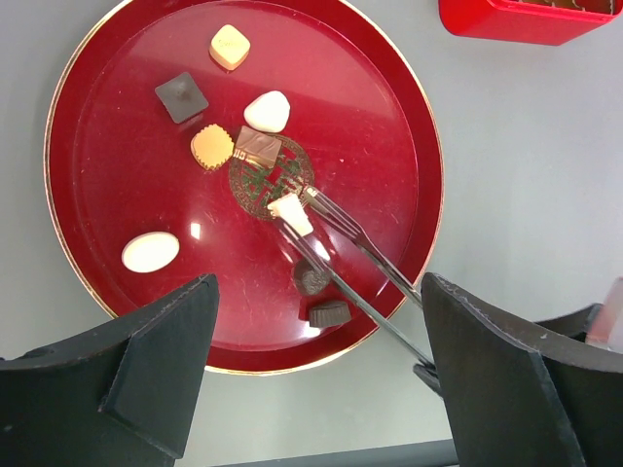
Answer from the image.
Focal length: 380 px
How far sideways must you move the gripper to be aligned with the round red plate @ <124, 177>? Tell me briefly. Roughly 13.9 cm left.
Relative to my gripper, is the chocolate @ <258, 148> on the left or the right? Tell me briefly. Pretty sure it's left.
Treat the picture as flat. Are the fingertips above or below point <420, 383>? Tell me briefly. In the picture, the fingertips are above point <420, 383>.
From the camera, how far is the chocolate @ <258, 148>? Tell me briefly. About 28.8 cm from the camera.
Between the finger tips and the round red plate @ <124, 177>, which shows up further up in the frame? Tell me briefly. The round red plate @ <124, 177> is further up in the frame.
